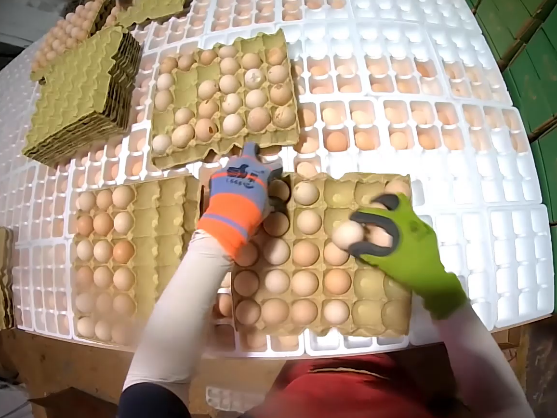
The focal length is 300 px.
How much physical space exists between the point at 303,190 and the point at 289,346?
0.902ft

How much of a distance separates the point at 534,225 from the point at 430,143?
0.285 m

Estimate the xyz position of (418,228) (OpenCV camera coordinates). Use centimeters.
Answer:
(17.1, 2.2, 33.3)

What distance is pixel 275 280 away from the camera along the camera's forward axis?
1.501ft

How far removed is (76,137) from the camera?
54.3cm

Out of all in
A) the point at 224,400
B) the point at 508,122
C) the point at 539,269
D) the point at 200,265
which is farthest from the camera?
the point at 224,400

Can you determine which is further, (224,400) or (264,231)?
(224,400)

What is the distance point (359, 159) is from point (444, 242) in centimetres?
22.1

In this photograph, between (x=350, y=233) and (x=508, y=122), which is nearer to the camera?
(x=350, y=233)

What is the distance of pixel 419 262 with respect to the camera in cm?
31.4

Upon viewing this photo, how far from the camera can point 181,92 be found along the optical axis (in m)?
0.568

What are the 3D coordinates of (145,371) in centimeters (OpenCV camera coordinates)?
(-15.3, 17.5, 26.9)

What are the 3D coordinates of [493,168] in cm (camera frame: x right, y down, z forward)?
(43.0, -9.4, 48.1)

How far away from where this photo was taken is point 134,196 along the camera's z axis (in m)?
0.480

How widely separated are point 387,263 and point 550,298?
45.5 centimetres

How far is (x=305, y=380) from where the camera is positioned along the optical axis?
1.422ft

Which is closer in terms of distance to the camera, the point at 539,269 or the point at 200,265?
the point at 200,265

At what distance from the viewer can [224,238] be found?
1.117ft

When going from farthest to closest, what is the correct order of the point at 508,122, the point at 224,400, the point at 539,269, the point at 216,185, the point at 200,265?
the point at 224,400 → the point at 508,122 → the point at 539,269 → the point at 216,185 → the point at 200,265

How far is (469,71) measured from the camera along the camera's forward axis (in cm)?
55.1

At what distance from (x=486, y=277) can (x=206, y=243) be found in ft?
1.608

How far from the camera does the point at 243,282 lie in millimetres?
465

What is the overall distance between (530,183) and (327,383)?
1.903ft
